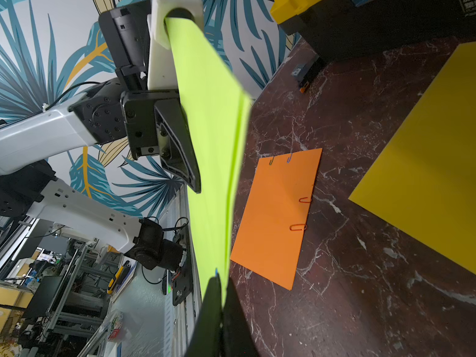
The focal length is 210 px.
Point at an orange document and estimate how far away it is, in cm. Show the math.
Location: (276, 217)
Opposite edges: (260, 275), (288, 153)
Size in pixels = sqrt((288 - 260)^2 + (275 - 153)^2) = 125 px
Physical size: about 21.0 cm
Distance = focal length * physical size / size in pixels = 210 * 21.0 / 125 = 35.3 cm
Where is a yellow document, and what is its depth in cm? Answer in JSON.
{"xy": [456, 186], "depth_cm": 19.7}
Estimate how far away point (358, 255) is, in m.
0.24
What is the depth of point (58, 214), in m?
0.38
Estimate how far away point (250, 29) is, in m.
0.61
